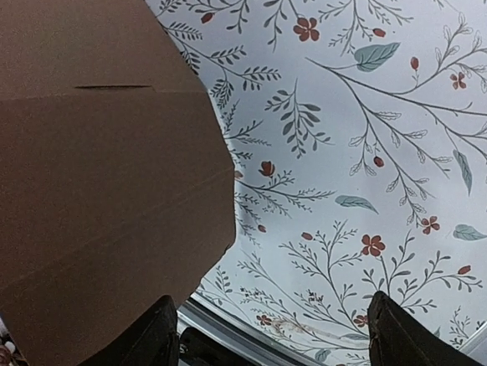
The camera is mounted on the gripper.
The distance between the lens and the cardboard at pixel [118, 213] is 4.2 inches.
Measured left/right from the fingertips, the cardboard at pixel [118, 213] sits 2.5 inches left.
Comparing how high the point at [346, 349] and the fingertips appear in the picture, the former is lower.
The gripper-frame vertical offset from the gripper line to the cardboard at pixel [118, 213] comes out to 0.9 inches up.
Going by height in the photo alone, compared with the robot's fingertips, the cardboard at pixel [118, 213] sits higher.
